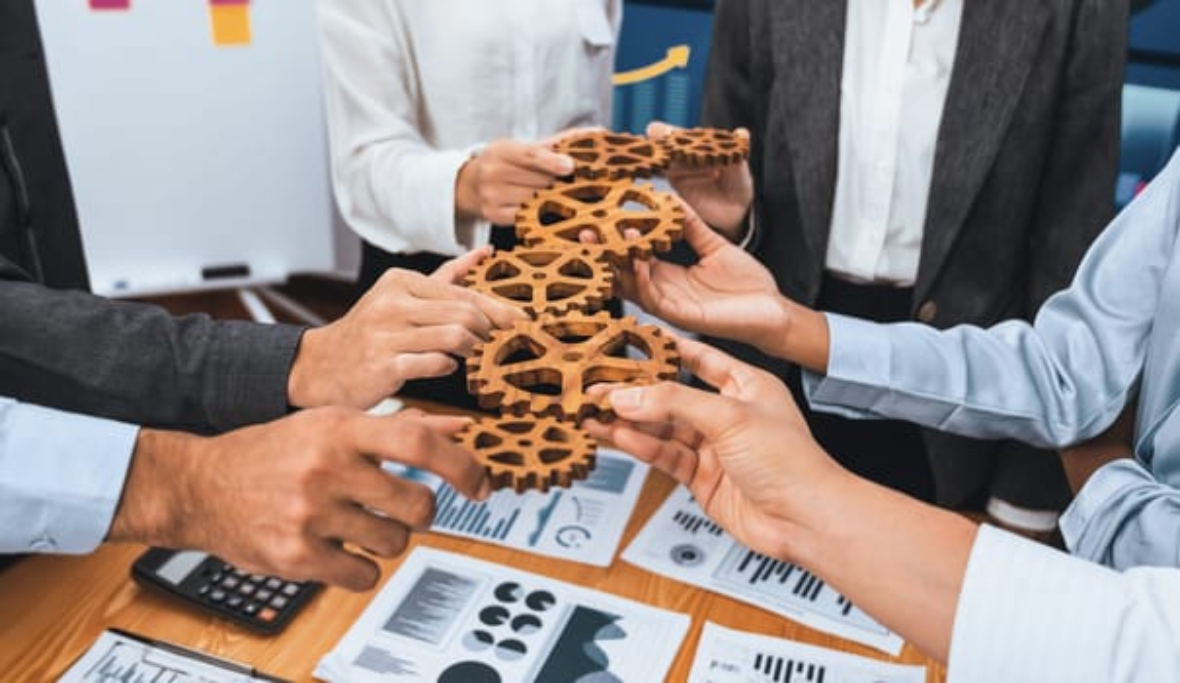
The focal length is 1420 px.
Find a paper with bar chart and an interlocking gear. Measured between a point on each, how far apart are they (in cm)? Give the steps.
Paper with bar chart: pixel (746, 572), depth ~ 109.2 cm
Interlocking gear: pixel (566, 363), depth ~ 93.7 cm
Difference in the image plane ~ 21.1 cm
Depth difference = 109.2 - 93.7 = 15.5 cm
Straight-line distance = sqrt(difference in the image plane**2 + depth difference**2) = sqrt(21.1**2 + 15.5**2) = 26.2 cm
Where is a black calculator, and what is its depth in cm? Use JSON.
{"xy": [223, 588], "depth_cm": 103.7}
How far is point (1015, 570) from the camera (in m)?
0.82
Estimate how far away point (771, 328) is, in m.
1.15
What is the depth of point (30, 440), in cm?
89.4
